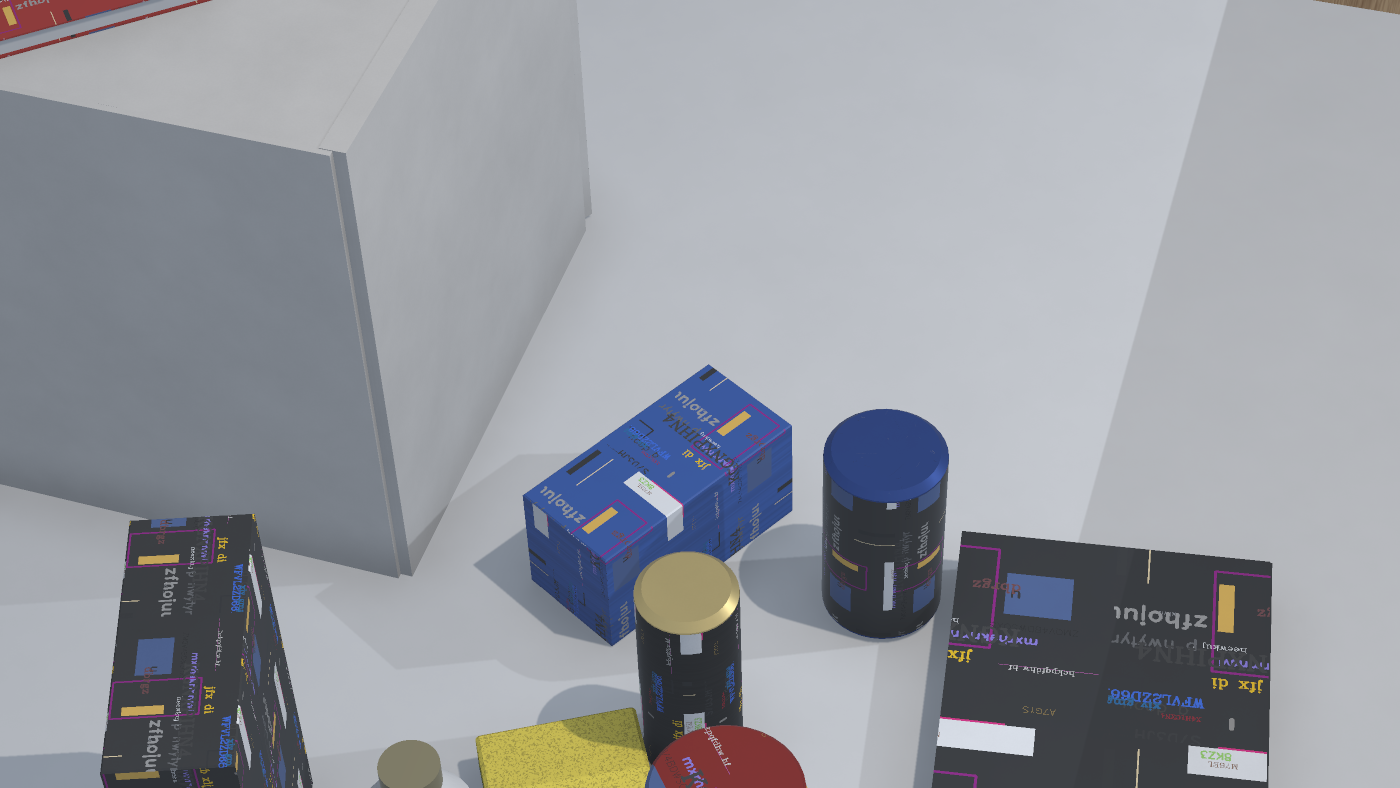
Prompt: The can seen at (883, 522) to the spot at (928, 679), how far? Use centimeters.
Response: About 11 centimeters

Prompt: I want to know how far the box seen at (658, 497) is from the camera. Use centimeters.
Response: About 150 centimeters

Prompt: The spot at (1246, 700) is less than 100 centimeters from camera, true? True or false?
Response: False

